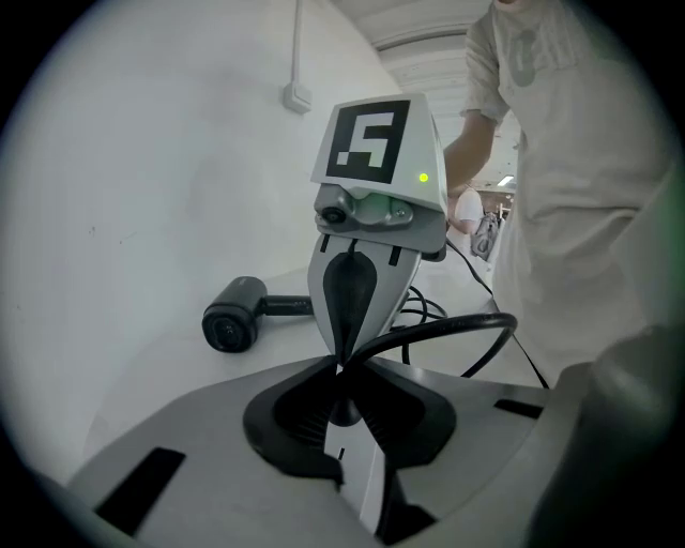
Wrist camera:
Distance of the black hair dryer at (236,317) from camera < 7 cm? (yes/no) No.
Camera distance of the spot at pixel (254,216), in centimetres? 37.3
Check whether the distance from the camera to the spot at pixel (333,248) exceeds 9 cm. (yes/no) Yes.
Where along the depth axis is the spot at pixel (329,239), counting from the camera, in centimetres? 13.1
